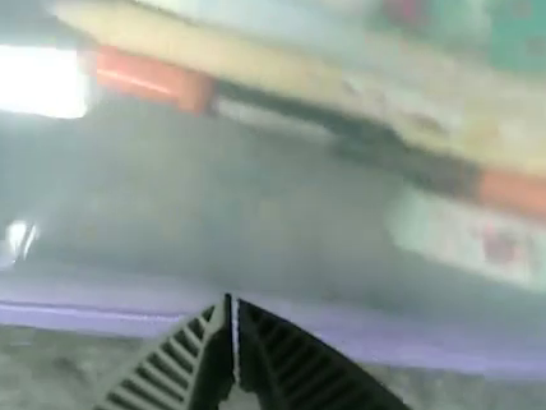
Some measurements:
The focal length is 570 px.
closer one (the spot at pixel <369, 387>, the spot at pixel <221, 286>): the spot at pixel <369, 387>
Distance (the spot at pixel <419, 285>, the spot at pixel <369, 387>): 84 mm
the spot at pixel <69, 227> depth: 169 mm
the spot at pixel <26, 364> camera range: 187 mm
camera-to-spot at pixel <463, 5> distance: 151 mm
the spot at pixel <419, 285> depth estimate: 175 mm
